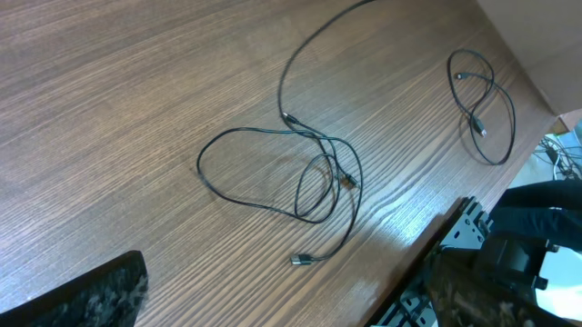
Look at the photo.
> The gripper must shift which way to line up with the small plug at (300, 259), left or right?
right
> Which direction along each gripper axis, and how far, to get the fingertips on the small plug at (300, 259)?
0.5 inches right; 8.8 inches down; 9.3 inches forward
